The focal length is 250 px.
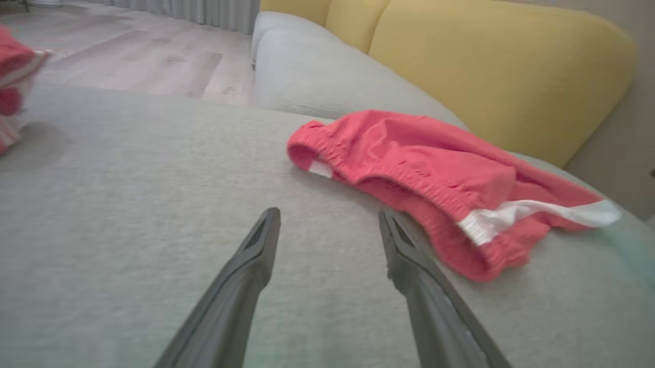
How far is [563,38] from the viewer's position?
1.777ft

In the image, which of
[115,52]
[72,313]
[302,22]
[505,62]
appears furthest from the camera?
[302,22]

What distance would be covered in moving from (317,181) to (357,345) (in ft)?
0.41

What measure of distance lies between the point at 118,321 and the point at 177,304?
2.3 centimetres

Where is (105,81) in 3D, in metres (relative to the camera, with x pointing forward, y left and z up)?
(1.097, 1.018, 0.528)

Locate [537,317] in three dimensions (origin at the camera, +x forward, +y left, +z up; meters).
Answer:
(0.159, -0.137, -0.080)

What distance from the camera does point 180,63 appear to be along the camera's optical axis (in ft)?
5.03

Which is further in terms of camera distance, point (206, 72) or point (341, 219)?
point (206, 72)

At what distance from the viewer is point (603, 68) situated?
54.5 centimetres

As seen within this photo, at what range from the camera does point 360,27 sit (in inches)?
61.97

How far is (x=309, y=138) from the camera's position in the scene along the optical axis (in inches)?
7.61

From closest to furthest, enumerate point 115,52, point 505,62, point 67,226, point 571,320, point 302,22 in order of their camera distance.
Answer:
point 67,226, point 571,320, point 505,62, point 115,52, point 302,22

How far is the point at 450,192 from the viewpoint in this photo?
16.8 centimetres

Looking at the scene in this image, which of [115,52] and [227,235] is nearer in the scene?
[227,235]

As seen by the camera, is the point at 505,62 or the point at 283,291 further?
the point at 505,62

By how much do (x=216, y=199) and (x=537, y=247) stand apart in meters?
0.27

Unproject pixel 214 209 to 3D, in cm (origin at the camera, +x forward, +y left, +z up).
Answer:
(15.9, 7.3, -0.9)

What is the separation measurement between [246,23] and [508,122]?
3.28m

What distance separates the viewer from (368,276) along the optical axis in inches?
5.87

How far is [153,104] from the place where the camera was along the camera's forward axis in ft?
0.86

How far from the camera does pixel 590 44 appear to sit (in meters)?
0.52

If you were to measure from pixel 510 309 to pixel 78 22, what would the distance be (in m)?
2.90

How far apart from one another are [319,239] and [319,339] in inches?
2.33
